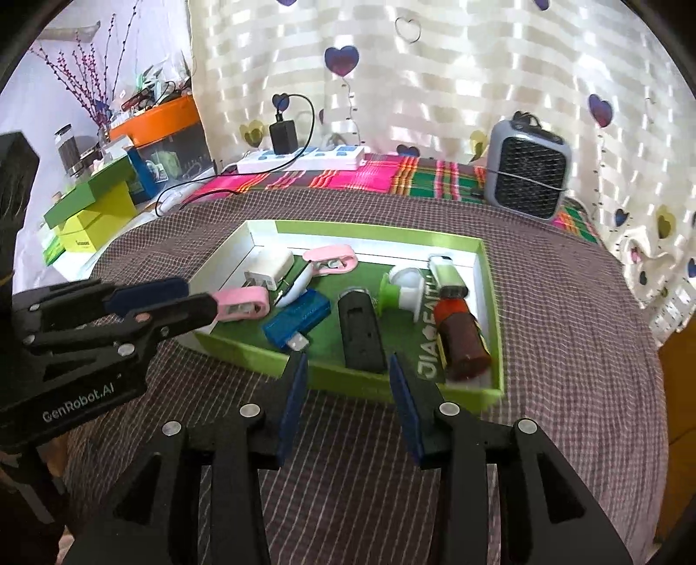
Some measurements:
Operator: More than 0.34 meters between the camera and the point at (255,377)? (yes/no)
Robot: No
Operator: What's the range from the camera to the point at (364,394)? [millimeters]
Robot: 155 millimeters
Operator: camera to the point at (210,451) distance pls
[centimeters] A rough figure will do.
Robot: 6 centimeters
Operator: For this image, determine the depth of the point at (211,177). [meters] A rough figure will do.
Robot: 0.52 meters
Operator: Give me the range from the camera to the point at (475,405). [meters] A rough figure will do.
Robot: 0.13 meters
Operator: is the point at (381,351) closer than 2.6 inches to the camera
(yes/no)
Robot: No
